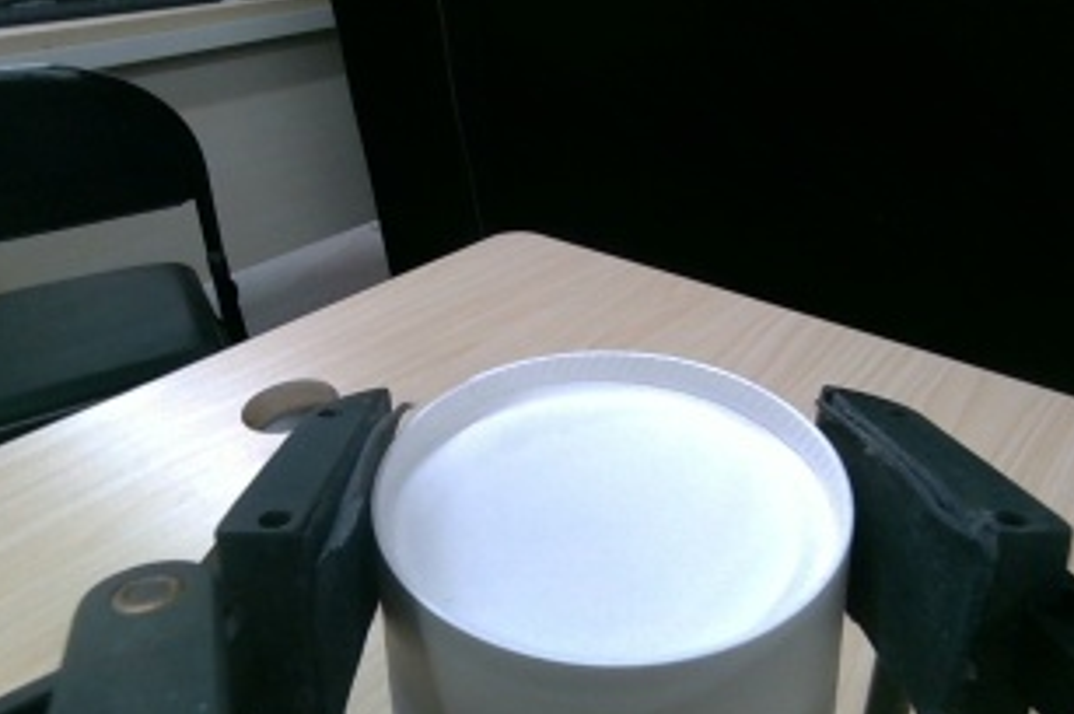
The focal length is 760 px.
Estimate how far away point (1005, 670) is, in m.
0.072
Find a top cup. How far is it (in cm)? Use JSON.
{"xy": [610, 502], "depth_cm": 8.9}
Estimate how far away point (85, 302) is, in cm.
106.0
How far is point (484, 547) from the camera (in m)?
0.085
